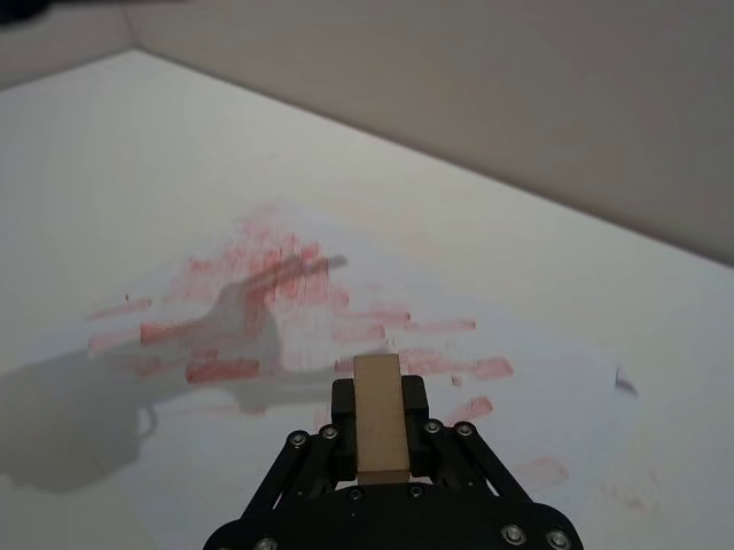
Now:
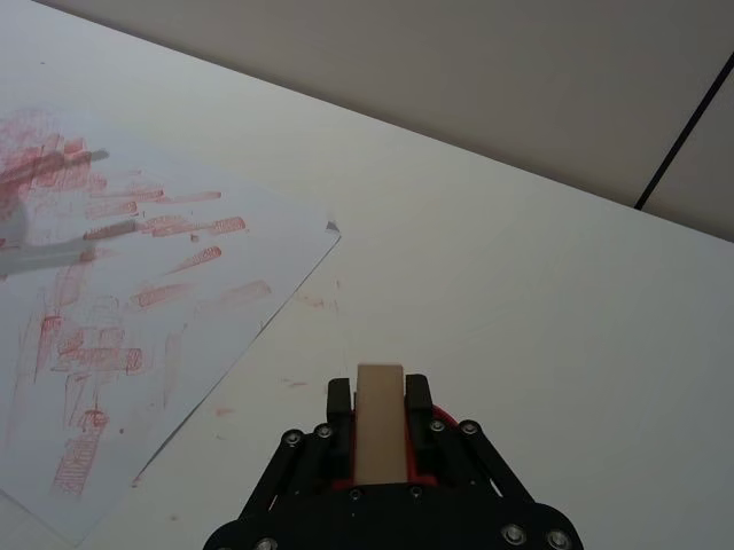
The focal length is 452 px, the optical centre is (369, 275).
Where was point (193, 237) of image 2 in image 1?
[454, 380]
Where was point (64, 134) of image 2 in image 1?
[299, 236]
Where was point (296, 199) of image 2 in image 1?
[567, 340]
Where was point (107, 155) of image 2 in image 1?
[345, 262]
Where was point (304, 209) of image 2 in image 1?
[580, 354]
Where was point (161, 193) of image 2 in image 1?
[407, 316]
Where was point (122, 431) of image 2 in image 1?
out of view
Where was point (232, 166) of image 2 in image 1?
[481, 287]
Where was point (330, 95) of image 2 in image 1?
[574, 200]
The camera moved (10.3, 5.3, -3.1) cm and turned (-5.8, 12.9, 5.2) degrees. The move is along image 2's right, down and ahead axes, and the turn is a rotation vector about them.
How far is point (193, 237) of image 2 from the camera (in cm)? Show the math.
In image 1: (454, 380)
Lens distortion: small
Corrected for the turn = (454, 380) rotated by (5.8, -12.9, -5.2) degrees = (357, 328)
Shift in x = 357 - 193 = 164 px
Pixels from centre = 357 - 369 = -12 px
Depth = (focal length * move right - pixels from centre * move ahead) / shift = (452 * 10.3 - (-12) * (-3.1)) / 164 = (4655.6 - 37.2) / 164 = 4618.4 / 164 = 28.2 cm
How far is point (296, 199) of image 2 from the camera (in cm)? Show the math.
In image 1: (567, 340)
Lens distortion: small
Corrected for the turn = (567, 340) rotated by (5.8, -12.9, -5.2) degrees = (457, 278)
Shift in x = 457 - 296 = 161 px
Pixels from centre = 457 - 369 = 88 px
Depth = (focal length * move right - pixels from centre * move ahead) / shift = (452 * 10.3 - 88 * (-3.1)) / 161 = (4655.6 - (-272.8)) / 161 = 4928.4 / 161 = 30.6 cm
